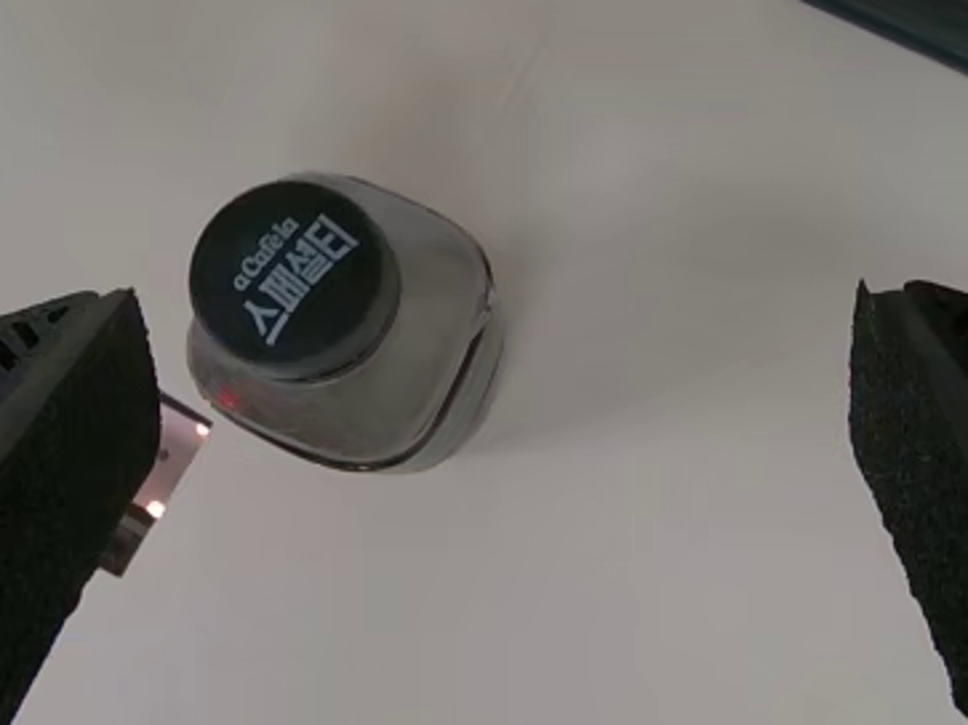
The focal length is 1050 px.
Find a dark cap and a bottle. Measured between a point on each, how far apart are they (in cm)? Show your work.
Dark cap: pixel (294, 270), depth ≈ 20.9 cm
Bottle: pixel (348, 337), depth ≈ 20.7 cm
Offset across the image ≈ 1.7 cm
Depth offset = 20.9 - 20.7 = 0.2 cm
Distance = √(offset across the image² + depth offset²) = √(1.7² + 0.2²) = 1.7 cm
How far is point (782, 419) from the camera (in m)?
0.362
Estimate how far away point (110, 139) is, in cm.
38.7
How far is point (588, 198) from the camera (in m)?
0.383
